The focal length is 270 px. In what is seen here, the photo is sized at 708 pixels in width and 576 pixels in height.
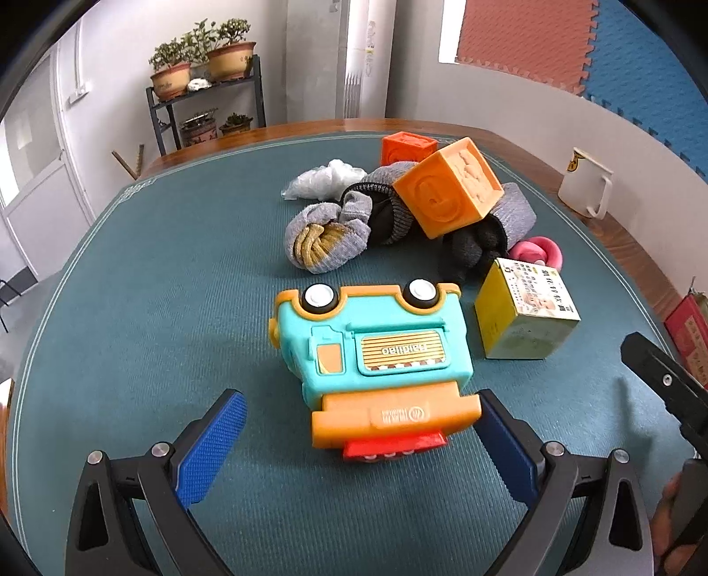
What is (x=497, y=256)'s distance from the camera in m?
0.172

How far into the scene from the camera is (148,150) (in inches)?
45.38

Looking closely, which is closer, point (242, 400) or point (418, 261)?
point (242, 400)

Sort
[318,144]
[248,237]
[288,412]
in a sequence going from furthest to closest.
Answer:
[318,144], [248,237], [288,412]

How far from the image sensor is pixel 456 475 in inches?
4.38

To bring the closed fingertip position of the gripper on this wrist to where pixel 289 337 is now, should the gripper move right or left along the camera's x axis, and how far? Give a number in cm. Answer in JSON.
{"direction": "left", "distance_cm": 2.6}

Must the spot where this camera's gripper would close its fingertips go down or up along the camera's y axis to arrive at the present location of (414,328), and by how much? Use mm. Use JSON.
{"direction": "up", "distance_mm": 28}

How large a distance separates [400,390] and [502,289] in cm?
8.7

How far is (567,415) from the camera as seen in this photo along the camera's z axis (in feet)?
0.415

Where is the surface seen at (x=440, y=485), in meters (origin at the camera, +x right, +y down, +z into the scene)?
(0.040, 0.085, 0.108)

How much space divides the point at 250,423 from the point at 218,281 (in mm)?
116

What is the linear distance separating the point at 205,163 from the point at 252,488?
0.493 m

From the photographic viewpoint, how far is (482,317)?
163mm

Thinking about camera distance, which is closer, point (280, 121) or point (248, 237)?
point (248, 237)

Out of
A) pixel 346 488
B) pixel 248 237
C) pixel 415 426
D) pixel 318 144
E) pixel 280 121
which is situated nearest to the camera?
pixel 415 426

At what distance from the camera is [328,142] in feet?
1.346

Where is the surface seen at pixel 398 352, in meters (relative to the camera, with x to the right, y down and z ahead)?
(0.015, 0.016, 0.101)

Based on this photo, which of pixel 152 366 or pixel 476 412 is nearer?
pixel 476 412

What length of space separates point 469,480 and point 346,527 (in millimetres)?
64

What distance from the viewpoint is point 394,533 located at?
94mm

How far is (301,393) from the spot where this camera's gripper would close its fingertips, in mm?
33

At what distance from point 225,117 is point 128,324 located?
164.9 cm

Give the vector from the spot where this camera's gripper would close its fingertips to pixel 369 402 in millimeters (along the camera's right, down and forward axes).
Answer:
(4, -2, -38)

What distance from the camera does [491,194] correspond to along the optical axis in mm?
171

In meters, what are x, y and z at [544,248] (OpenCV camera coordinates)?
(0.165, -0.055, 0.196)

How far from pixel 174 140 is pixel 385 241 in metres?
1.779

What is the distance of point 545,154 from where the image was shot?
49.9 centimetres
